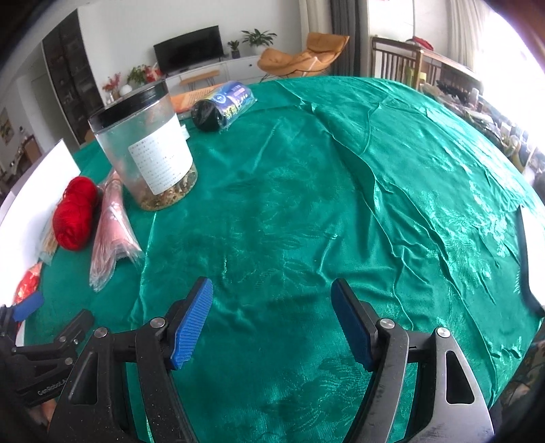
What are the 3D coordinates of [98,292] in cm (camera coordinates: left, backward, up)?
(16.2, -14.2, -6.3)

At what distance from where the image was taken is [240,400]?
0.297 ft

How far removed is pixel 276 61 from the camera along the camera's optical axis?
5.244ft

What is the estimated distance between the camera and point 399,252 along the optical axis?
13.7 cm

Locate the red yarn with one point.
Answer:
[73, 213]

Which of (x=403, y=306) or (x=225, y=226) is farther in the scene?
(x=225, y=226)

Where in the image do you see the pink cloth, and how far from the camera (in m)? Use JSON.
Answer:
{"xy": [112, 232], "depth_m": 0.145}

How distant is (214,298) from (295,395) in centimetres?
8.4

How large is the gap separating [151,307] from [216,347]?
0.061m

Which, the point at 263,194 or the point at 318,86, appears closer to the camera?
the point at 263,194

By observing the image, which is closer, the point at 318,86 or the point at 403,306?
the point at 403,306

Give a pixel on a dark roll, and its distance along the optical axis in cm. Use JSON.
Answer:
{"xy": [221, 109], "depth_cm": 26.9}

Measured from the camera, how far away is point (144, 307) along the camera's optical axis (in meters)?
0.132

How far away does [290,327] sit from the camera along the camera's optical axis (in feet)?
0.386

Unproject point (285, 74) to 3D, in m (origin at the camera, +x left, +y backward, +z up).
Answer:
(-0.139, -1.483, 1.308)

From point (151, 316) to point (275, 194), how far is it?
0.147 m

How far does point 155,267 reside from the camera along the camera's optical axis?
6.10 inches

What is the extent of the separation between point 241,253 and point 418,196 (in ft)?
0.579

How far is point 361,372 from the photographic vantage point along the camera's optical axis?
0.093 metres

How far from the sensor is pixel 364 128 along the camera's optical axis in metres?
0.261
